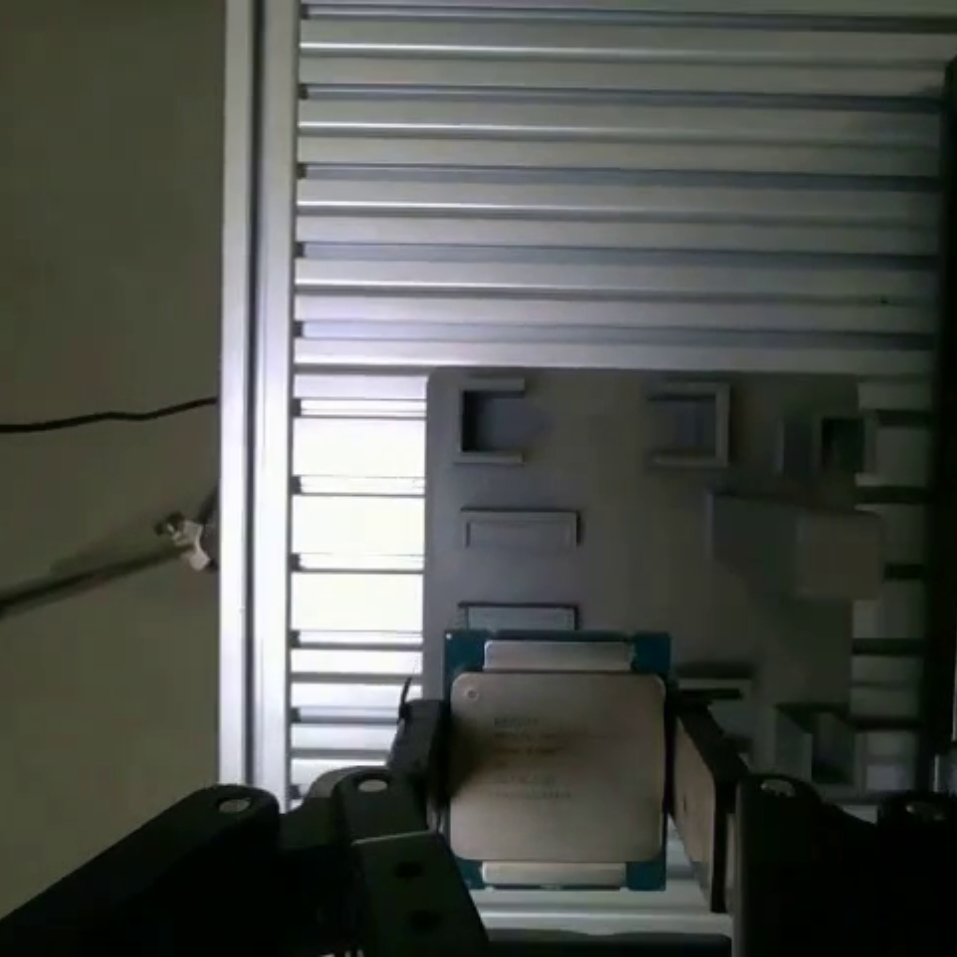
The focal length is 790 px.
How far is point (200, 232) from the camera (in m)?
1.21
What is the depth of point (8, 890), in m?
1.26
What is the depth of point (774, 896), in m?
0.09
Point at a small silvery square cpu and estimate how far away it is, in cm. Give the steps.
Position in the image: (557, 756)
Edge pixels: (557, 633), (557, 886)
Size in the image = 886 - 633 = 253 px
Physical size ≈ 5.0 cm
Distance from the camera = focal length × physical size / size in the image = 790 × 5.0 / 253 = 15.6 cm
